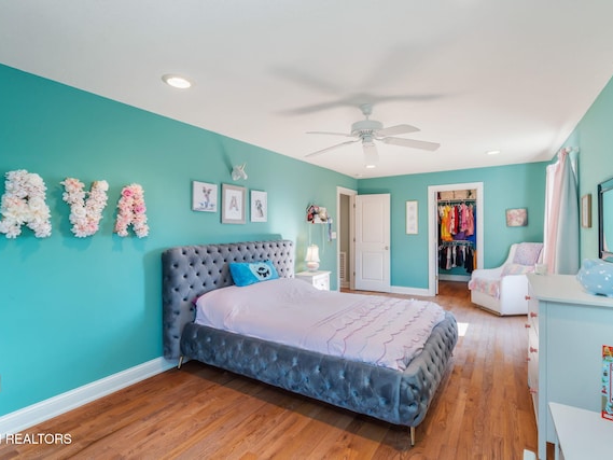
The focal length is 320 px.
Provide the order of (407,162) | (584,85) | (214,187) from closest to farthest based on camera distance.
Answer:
(584,85), (214,187), (407,162)

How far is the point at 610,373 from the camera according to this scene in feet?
3.73

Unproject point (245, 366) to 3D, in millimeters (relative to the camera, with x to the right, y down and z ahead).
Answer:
(-499, 1123, 2646)

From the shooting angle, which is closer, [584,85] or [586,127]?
[584,85]

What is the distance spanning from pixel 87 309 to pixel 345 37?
8.90ft

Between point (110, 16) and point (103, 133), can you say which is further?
point (103, 133)

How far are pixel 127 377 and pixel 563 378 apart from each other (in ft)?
10.5

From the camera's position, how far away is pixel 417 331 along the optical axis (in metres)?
2.41

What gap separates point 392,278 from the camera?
6.42 meters

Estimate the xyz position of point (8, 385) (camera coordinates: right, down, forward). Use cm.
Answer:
(-198, 103, 221)

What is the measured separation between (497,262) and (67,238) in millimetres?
5958

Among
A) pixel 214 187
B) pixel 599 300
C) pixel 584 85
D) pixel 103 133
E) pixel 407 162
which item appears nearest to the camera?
pixel 599 300

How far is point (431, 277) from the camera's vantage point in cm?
599

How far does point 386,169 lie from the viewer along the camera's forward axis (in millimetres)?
5766

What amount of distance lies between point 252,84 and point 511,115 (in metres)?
2.41

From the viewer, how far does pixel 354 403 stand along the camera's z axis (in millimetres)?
2096

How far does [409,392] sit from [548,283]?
122 cm

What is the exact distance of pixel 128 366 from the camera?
2.86 m

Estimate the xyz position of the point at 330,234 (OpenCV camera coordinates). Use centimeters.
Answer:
(44, 8, 573)

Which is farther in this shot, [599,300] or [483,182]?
[483,182]

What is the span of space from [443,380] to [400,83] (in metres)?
2.50

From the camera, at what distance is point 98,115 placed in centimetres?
266

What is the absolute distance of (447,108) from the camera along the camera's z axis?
9.11ft
